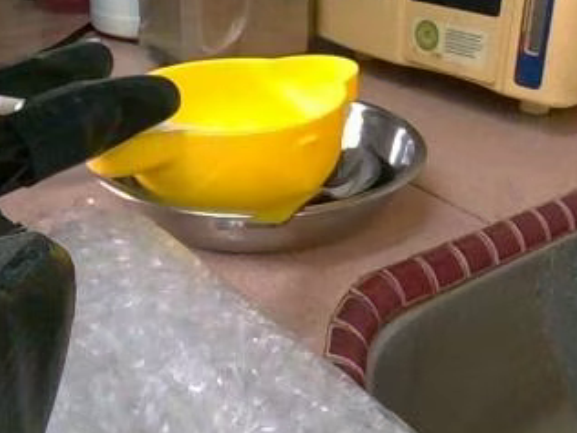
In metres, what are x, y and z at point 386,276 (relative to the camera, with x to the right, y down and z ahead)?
(0.041, 0.025, 0.310)

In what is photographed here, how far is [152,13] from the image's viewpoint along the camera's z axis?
55.5cm

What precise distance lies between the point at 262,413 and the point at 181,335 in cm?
3.5

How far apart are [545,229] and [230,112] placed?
167 millimetres

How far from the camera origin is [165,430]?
16.0 centimetres

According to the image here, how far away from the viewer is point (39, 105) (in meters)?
0.248

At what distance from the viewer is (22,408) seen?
7.9 cm

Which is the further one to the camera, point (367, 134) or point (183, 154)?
point (367, 134)

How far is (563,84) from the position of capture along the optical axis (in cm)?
41.7

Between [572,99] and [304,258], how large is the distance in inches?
8.05

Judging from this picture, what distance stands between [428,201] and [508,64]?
12.0 cm

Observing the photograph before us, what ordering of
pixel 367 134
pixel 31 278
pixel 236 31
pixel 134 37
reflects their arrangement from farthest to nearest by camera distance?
pixel 134 37
pixel 236 31
pixel 367 134
pixel 31 278

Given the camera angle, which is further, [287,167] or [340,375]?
[287,167]

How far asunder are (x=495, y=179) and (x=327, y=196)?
10.6 centimetres

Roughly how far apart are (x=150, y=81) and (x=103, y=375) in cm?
14.4

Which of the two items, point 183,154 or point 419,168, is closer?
point 183,154

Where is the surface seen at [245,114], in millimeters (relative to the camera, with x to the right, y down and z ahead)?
(-23, -53, 382)

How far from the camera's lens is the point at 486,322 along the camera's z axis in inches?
13.47

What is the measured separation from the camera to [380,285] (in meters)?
0.305

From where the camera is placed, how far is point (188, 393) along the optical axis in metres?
0.168

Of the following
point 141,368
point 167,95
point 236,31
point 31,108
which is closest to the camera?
point 141,368

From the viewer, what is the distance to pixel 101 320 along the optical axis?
194mm

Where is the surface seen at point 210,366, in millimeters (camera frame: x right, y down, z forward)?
(-19, 36, 175)
